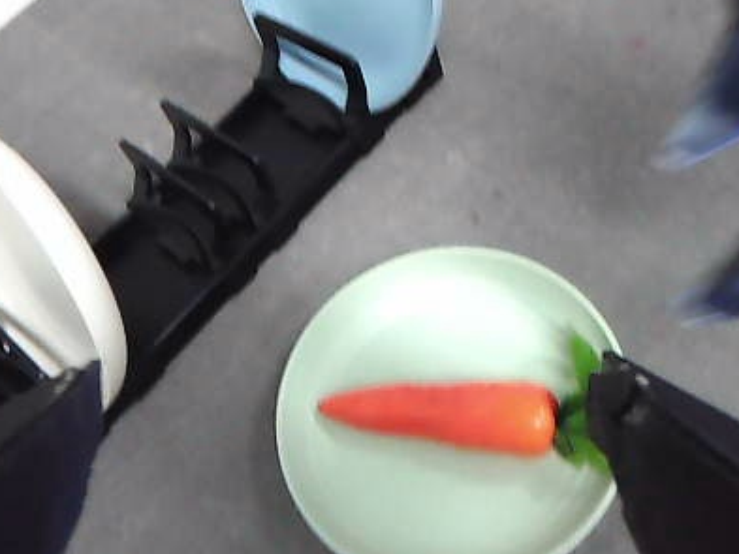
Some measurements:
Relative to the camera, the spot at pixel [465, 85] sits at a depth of 62cm.
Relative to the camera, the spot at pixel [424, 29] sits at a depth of 54cm.
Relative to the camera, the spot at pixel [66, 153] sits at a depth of 69cm.
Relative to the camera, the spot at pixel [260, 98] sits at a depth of 65cm.
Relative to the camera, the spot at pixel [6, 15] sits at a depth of 80cm.
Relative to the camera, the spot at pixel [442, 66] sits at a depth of 63cm.
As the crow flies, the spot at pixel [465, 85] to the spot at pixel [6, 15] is 47cm.
